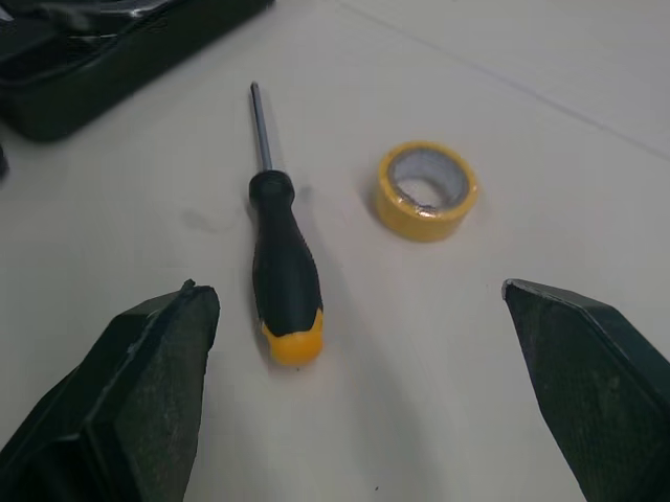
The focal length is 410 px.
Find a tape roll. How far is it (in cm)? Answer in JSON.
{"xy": [431, 162], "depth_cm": 19.8}
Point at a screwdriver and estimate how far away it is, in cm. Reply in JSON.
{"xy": [289, 305], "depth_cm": 14.7}
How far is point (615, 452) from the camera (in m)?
0.063
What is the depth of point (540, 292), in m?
0.085
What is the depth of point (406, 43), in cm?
28.0
